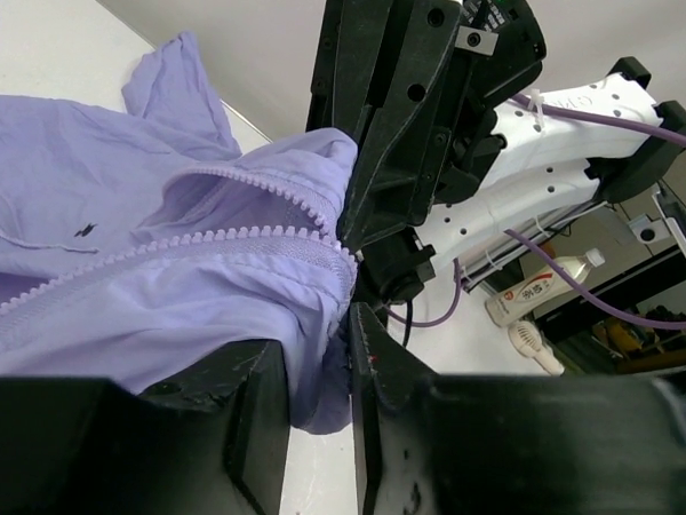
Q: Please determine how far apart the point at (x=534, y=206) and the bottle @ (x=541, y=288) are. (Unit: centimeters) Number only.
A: 39.8
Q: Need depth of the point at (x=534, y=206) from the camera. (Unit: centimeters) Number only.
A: 47.9
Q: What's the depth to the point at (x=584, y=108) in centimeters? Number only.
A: 38.8
